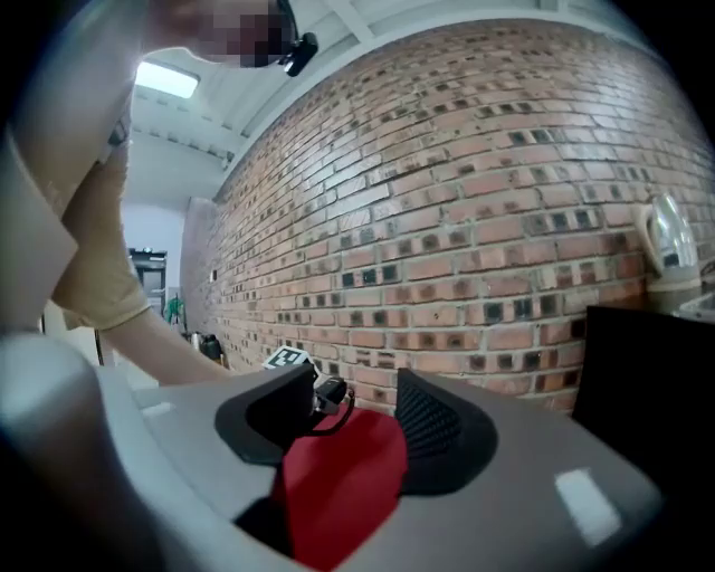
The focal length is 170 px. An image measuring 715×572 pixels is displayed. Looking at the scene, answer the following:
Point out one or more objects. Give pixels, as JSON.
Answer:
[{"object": "red table", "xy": [341, 480]}]

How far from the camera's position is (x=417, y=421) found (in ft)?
0.217

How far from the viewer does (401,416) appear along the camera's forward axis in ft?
0.272
